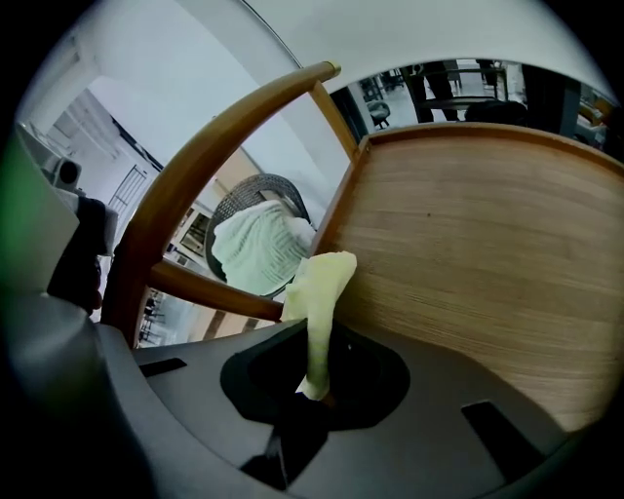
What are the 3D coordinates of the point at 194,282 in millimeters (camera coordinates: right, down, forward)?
(-78, 21, 76)

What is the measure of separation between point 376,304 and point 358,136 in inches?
33.19

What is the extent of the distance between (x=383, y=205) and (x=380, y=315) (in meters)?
0.100

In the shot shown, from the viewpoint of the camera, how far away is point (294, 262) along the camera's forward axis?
1.515 ft

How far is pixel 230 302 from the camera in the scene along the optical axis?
0.315ft

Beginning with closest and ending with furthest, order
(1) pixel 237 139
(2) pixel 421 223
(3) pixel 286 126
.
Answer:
(1) pixel 237 139
(2) pixel 421 223
(3) pixel 286 126

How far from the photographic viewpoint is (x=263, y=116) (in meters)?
0.085

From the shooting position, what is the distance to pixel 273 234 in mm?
465

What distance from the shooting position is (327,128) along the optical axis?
51.0 centimetres

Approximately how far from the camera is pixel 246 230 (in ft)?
1.790

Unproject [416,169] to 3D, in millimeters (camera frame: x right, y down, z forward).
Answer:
(105, -85, 130)

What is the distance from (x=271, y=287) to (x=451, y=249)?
1.671 ft

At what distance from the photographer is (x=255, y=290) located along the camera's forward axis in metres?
0.503

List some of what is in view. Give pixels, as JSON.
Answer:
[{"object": "pale yellow cloth", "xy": [321, 297]}]

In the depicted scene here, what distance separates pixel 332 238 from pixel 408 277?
0.078 metres

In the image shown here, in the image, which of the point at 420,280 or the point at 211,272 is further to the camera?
the point at 211,272

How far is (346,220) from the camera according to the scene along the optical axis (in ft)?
0.495
